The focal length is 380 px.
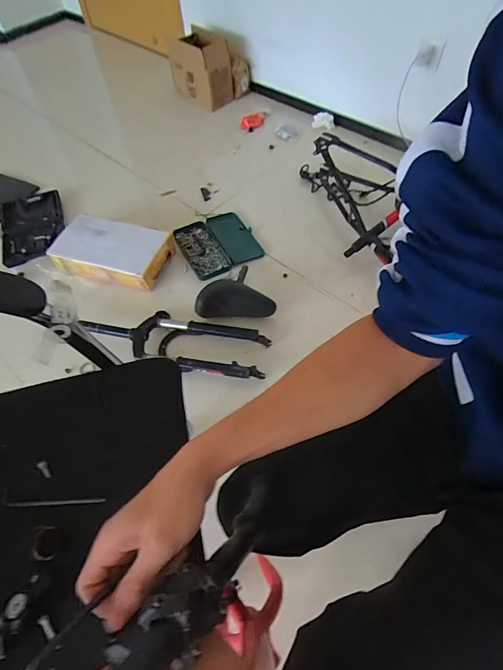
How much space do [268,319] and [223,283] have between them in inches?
6.41

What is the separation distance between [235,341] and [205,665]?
2.715 feet

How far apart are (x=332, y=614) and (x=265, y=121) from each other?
5.712 ft

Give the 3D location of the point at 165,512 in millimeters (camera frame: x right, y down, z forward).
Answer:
(-64, 132, 279)

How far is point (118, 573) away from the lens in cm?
29.6

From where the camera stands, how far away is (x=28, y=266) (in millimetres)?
1149

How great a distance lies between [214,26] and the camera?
155.5 cm

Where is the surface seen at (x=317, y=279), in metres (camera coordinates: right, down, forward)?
(0.208, -0.175, 1.192)

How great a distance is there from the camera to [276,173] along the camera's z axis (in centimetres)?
148.6

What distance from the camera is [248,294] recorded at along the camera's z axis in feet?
3.491

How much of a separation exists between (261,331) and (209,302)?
167 mm

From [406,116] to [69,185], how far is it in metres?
1.405

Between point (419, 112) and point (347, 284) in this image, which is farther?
point (419, 112)

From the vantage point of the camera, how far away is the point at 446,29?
46.46 inches

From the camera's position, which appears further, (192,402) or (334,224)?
(334,224)

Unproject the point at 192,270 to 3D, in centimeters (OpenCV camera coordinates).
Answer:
(-19.3, -21.1, 122.7)

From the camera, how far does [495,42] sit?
0.209 m

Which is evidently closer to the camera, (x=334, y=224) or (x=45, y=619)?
(x=45, y=619)

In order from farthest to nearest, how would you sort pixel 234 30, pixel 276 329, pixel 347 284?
pixel 234 30
pixel 347 284
pixel 276 329

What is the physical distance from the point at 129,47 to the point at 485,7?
5.686ft

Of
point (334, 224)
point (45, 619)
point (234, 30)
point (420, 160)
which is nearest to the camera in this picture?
point (420, 160)

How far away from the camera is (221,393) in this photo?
3.226 feet

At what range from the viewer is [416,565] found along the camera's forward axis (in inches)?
15.94
